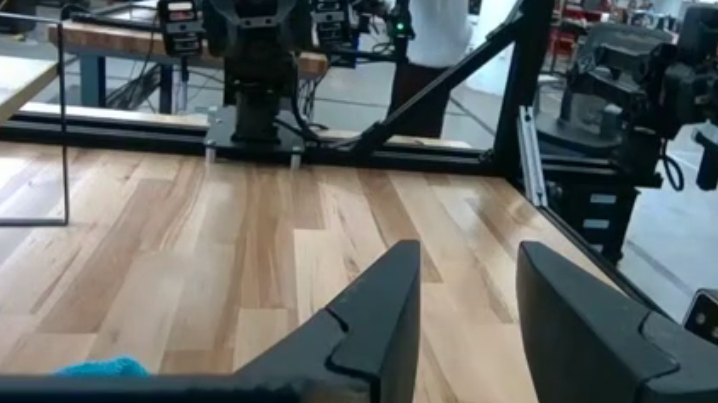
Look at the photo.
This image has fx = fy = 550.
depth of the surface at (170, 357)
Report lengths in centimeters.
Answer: 38.0
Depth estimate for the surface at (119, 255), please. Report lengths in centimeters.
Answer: 49.3
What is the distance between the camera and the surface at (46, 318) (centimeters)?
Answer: 40.6
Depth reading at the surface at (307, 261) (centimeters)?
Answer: 52.1
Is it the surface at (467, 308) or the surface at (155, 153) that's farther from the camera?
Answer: surface at (155, 153)
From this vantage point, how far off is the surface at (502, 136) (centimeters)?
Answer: 81.4
